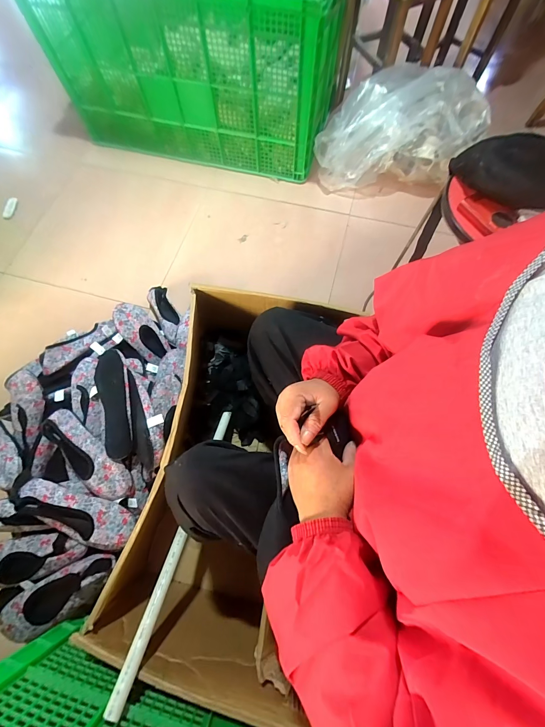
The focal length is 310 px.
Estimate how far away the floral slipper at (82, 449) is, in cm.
69.7
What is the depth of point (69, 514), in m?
0.626
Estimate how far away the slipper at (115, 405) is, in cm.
72.0
